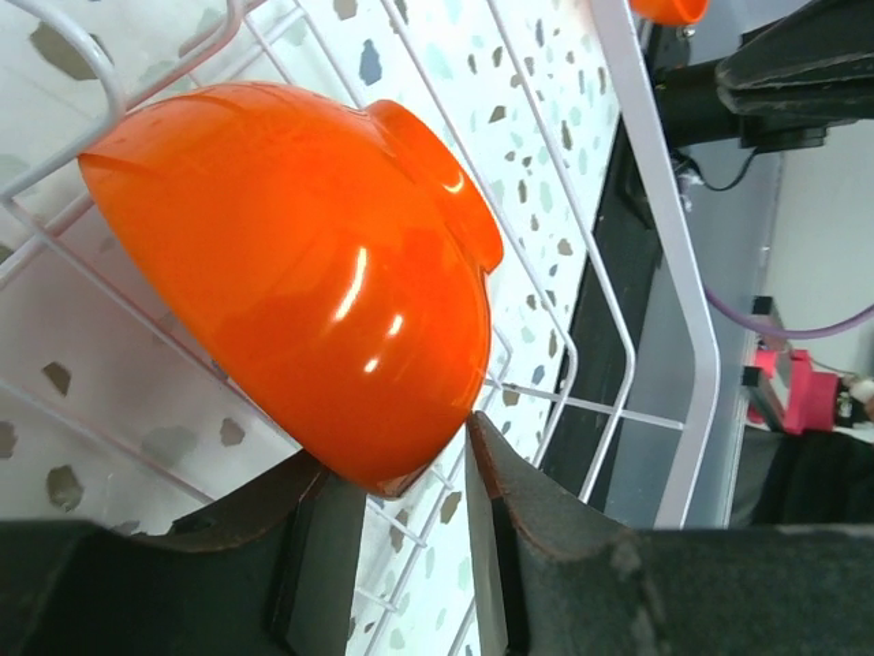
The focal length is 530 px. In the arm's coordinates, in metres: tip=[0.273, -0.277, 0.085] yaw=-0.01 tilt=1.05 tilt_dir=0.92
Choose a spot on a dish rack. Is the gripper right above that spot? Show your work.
Dish rack: pixel (68, 276)
Spot straight below the gripper: (272, 385)
Error right in the picture ~ -0.064 m
Error up in the picture ~ 0.039 m
Picture right, in the arm's axes = (cos(yaw), sin(yaw)) = (cos(-0.01), sin(-0.01)) = (1.000, -0.010)
Picture up, in the arm's axes = (-sin(yaw), cos(yaw)) = (0.010, 1.000)
Move = error right * picture right + error up * picture up = -0.064 * (1.000, -0.010) + 0.039 * (0.010, 1.000) = (-0.064, 0.040) m
Target = tip + move = (0.273, -0.277) + (-0.064, 0.040) = (0.209, -0.237) m
Length of the move = sqrt((-0.064)**2 + 0.040**2) = 0.075 m
Lined up (within 0.02 m)? 0.075 >= 0.02, so no
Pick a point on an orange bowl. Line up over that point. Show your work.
Orange bowl: pixel (317, 238)
Spot straight below the gripper: (272, 385)
Error right in the picture ~ -0.050 m (measured in the arm's xy plane; from this camera angle, the point appears right of the landing spot)
Error up in the picture ~ 0.044 m
Picture right, in the arm's axes = (cos(yaw), sin(yaw)) = (cos(-0.01), sin(-0.01)) = (1.000, -0.010)
Picture up, in the arm's axes = (-sin(yaw), cos(yaw)) = (0.010, 1.000)
Move = error right * picture right + error up * picture up = -0.050 * (1.000, -0.010) + 0.044 * (0.010, 1.000) = (-0.050, 0.044) m
Target = tip + move = (0.273, -0.277) + (-0.050, 0.044) = (0.223, -0.233) m
Length of the move = sqrt((-0.050)**2 + 0.044**2) = 0.067 m
Lined up already (within 0.02 m)? 0.067 >= 0.02, so no
